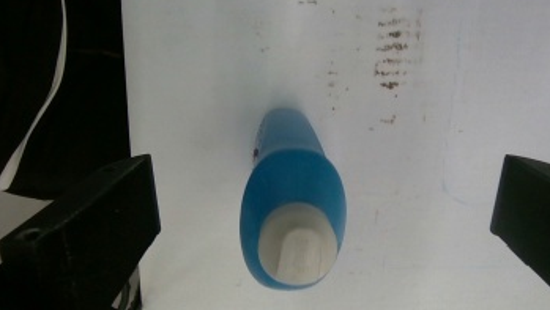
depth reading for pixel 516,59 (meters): 0.301
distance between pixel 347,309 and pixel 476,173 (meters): 0.194
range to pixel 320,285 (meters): 0.357
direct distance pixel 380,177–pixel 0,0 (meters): 0.392
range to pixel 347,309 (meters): 0.364
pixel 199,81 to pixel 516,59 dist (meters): 0.290
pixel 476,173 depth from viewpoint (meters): 0.329
